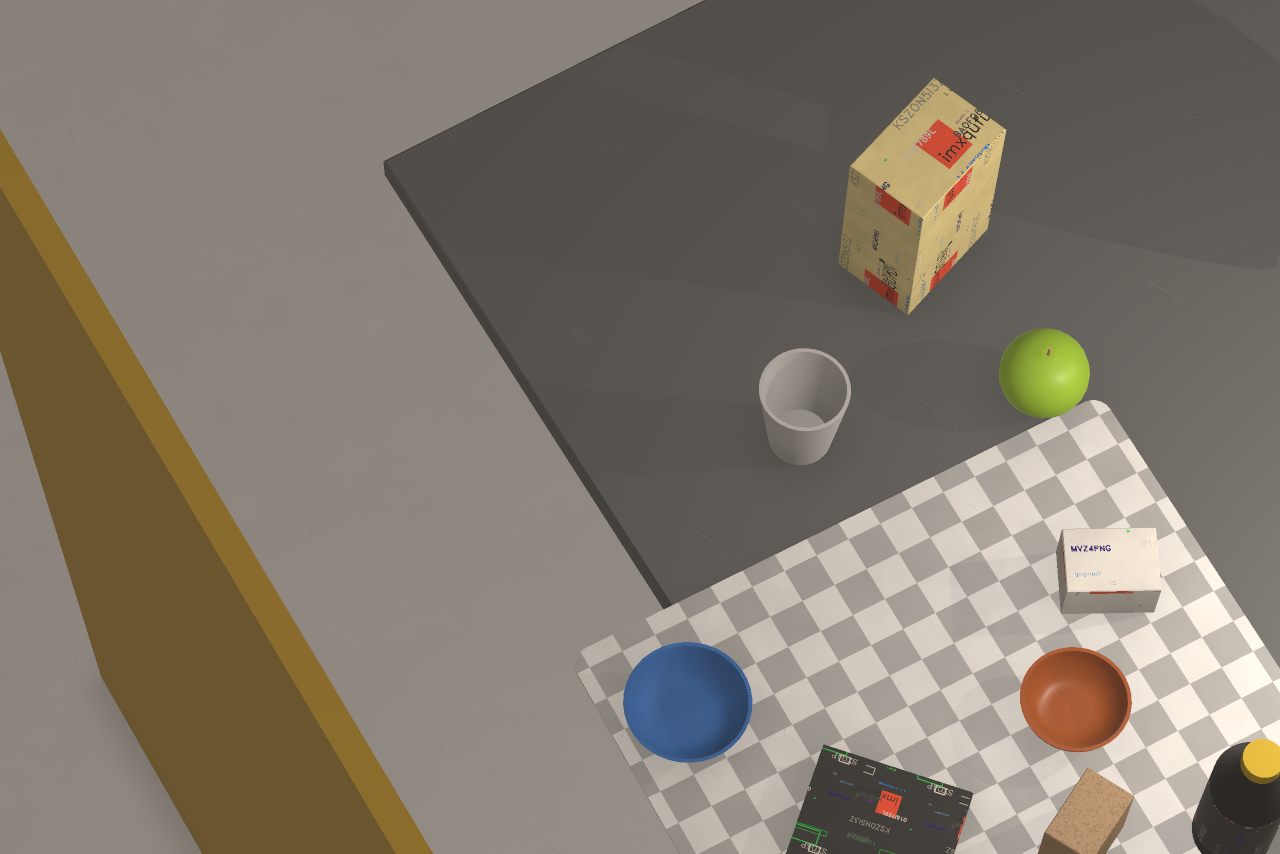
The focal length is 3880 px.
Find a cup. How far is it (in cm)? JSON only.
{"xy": [803, 403], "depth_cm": 308.2}
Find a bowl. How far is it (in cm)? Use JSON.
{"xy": [1075, 699], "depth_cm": 298.2}
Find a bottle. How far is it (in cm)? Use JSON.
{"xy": [1240, 801], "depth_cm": 282.5}
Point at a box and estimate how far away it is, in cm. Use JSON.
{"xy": [920, 195], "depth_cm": 299.3}
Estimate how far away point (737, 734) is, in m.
2.942
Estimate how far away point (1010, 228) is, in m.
3.167
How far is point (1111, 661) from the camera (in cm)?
297.1
